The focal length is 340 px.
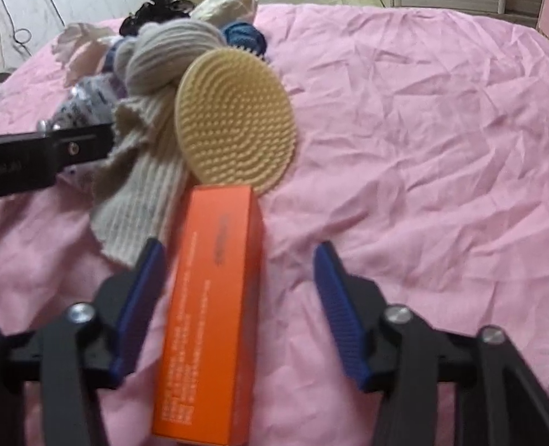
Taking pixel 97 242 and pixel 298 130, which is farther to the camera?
pixel 298 130

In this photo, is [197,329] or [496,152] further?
[496,152]

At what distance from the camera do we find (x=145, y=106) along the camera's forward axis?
0.144m

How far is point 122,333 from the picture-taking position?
0.242 ft

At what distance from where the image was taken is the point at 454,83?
0.170 m

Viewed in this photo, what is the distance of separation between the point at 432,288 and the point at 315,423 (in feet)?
0.197

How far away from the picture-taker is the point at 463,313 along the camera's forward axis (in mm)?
103

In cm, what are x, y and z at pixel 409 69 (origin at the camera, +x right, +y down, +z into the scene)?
(8.7, -9.1, 18.4)

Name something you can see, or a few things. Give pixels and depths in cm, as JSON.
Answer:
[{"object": "pink bedsheet", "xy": [454, 152], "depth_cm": 14.7}, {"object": "grey knitted hat", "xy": [167, 51], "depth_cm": 13.9}, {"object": "round bristle brush", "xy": [235, 119], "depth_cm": 14.8}, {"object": "orange box", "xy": [214, 311], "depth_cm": 9.9}]

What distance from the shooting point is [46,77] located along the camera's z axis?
0.869 ft

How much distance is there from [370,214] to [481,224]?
48 mm

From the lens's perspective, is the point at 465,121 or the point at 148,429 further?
the point at 465,121

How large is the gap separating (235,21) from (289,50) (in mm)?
45

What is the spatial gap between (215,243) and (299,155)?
2.78 inches

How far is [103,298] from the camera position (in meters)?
0.082

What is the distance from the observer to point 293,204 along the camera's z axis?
14.5 cm

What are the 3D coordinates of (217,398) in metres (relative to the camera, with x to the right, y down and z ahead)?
(-0.014, 0.049, 0.084)

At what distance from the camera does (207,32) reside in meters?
0.151
